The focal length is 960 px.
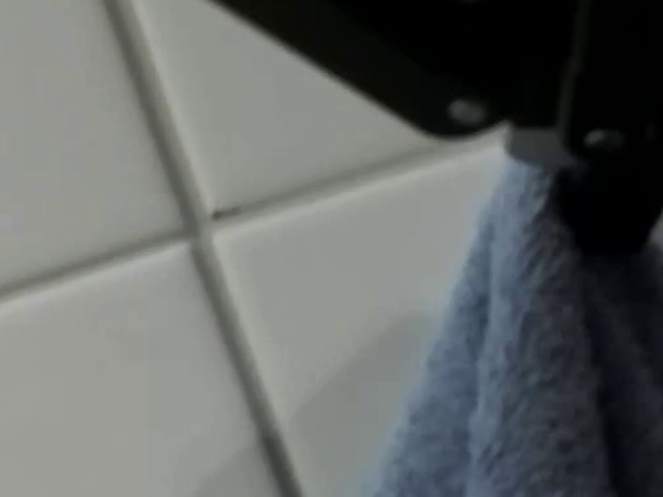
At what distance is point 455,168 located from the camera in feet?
0.498

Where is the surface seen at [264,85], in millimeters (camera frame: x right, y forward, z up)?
(-10, 151, 25)

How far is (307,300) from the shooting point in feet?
0.530

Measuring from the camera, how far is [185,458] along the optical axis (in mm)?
173

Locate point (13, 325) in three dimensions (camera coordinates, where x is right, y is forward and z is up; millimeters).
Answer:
(-54, 167, -13)

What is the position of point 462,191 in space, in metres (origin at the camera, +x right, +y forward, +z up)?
(0.021, 0.153, 0.009)

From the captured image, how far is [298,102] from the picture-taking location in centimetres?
15.1

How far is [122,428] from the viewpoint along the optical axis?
17.2 cm

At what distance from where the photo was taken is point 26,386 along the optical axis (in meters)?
0.171

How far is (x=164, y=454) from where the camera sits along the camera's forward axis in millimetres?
173

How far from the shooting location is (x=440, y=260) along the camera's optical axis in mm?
157

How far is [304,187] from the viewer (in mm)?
155
